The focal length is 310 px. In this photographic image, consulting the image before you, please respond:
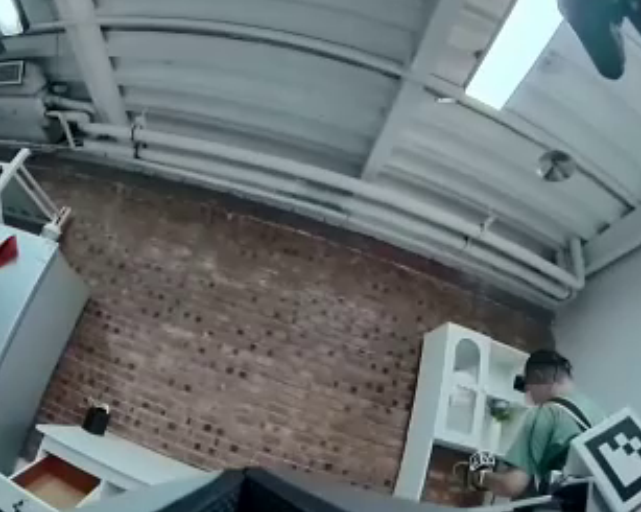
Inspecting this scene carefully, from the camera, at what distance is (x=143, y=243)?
75.45 inches

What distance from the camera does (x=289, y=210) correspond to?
2.327m

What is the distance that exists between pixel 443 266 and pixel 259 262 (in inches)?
54.03

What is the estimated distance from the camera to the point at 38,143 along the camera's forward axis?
6.476ft

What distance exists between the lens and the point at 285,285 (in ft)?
6.632

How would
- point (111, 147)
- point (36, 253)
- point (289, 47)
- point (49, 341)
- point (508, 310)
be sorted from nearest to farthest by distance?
1. point (36, 253)
2. point (49, 341)
3. point (289, 47)
4. point (111, 147)
5. point (508, 310)

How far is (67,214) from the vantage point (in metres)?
1.802

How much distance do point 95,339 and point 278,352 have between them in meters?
1.145

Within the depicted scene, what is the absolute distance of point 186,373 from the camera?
159.0 cm

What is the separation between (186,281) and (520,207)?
2.397m

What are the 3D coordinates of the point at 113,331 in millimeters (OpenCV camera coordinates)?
(-1231, 429, 1582)

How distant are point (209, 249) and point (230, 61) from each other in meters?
1.207

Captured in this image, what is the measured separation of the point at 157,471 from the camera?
3.326 feet

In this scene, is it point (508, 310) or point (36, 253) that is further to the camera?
point (508, 310)

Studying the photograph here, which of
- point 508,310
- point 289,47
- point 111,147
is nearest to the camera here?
point 289,47

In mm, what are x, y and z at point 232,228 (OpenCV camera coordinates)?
(-595, -200, 2136)

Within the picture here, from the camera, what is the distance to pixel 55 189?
196.0cm

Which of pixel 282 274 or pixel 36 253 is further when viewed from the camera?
pixel 282 274

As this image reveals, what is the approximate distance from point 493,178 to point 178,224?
217.3 cm

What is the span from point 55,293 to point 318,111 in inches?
74.71

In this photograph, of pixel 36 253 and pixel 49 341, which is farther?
pixel 49 341

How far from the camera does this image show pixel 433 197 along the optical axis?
239.1cm

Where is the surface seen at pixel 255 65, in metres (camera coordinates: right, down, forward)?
(-0.337, -1.172, 1.812)
